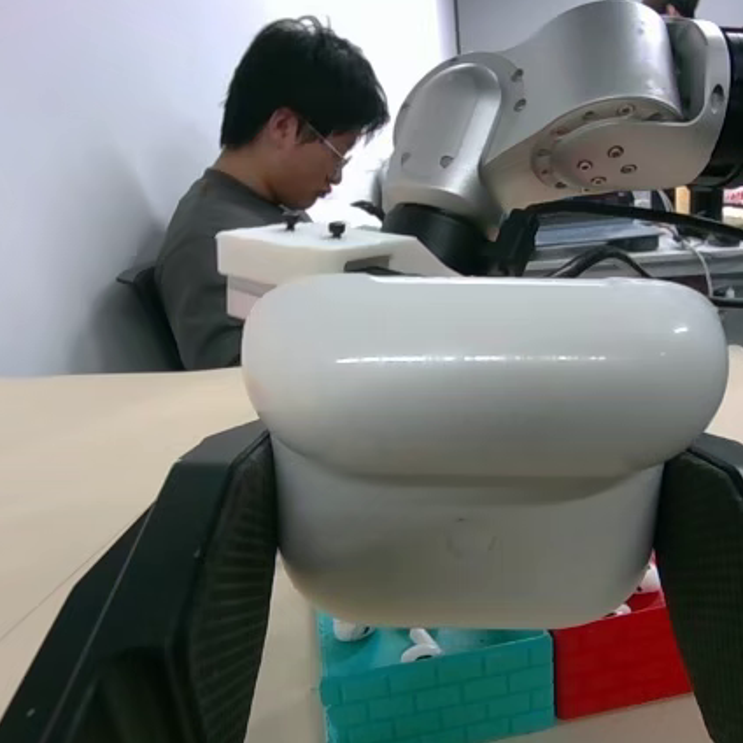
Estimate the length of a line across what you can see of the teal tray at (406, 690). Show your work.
True size ≈ 8.1 cm
Endpoints: (319, 693), (552, 687)
Size in the image = √((552 − 319)² + (693 − 687)²) = 233 px
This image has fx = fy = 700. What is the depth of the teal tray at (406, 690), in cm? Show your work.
Depth = focal length × true size / size in the image = 700 × 8.1 / 233 = 24.3 cm
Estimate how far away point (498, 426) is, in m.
0.076
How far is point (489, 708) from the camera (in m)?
0.241
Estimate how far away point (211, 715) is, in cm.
6.6
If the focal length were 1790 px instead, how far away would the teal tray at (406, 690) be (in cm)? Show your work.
Depth = focal length × true size / size in the image = 1790 × 8.1 / 233 = 62.2 cm
